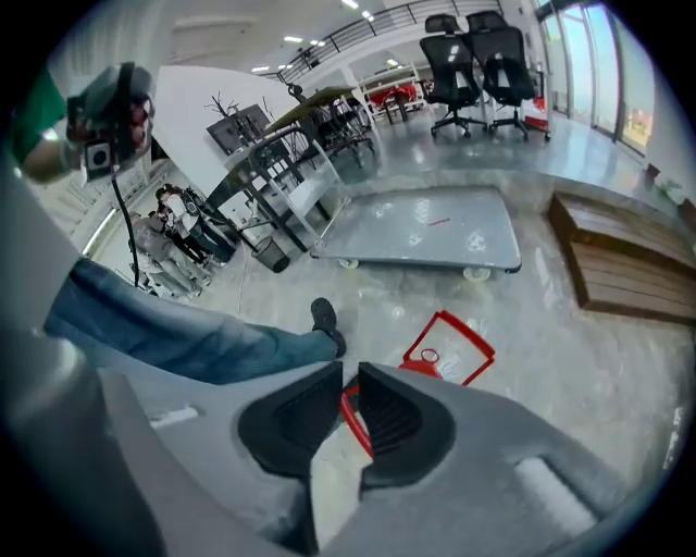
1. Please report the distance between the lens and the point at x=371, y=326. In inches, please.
31.5 in
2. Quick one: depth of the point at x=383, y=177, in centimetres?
106.6 cm
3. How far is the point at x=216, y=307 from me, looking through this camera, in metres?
1.645 m
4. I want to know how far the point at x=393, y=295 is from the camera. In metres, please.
0.845 m
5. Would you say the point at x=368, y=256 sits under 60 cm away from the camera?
no
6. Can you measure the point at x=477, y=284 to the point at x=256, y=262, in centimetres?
204.5 cm
